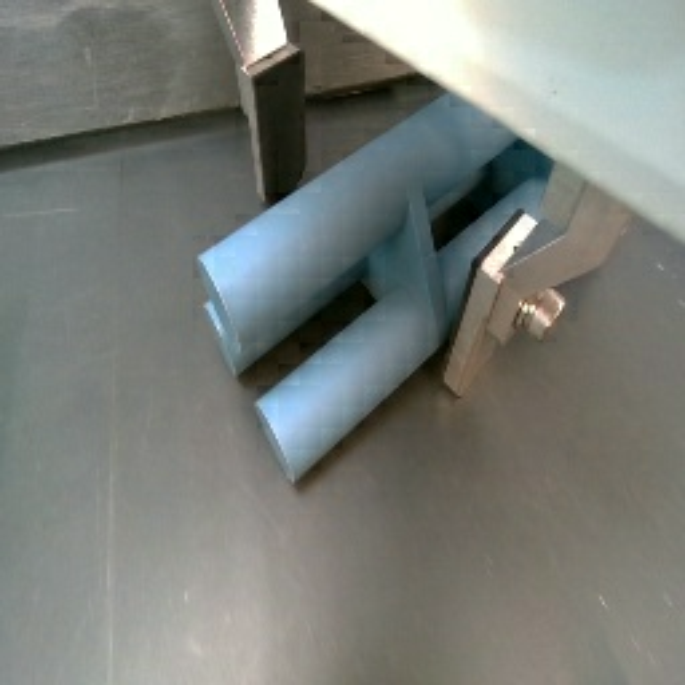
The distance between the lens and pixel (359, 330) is 11.1 centimetres.
